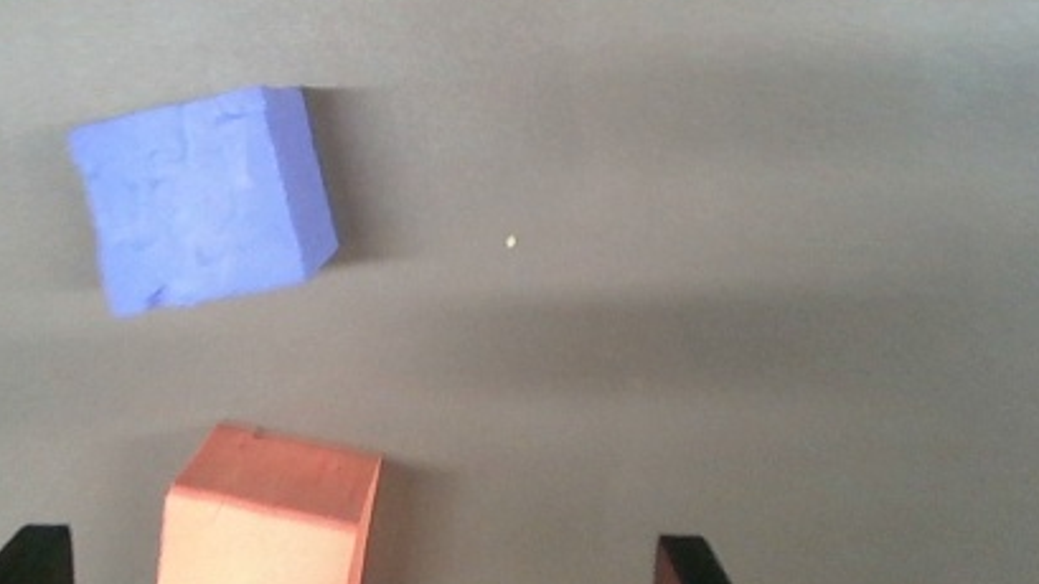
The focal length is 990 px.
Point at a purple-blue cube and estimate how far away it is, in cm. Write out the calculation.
Location: (207, 194)
Edge pixels: (95, 225), (320, 174)
Apparent size = sqrt((320 - 95)^2 + (225 - 174)^2) = 231 px
Actual size ≈ 7.3 cm
Distance from the camera = focal length * actual size / apparent size = 990 * 7.3 / 231 = 31.3 cm
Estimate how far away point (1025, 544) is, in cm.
34.5
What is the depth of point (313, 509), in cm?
31.2
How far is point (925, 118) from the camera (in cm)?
32.6
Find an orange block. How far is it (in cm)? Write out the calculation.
Location: (262, 534)
Edge pixels: (162, 538), (359, 581)
Apparent size = sqrt((359 - 162)^2 + (581 - 538)^2) = 202 px
Actual size ≈ 6.3 cm
Distance from the camera = focal length * actual size / apparent size = 990 * 6.3 / 202 = 30.9 cm
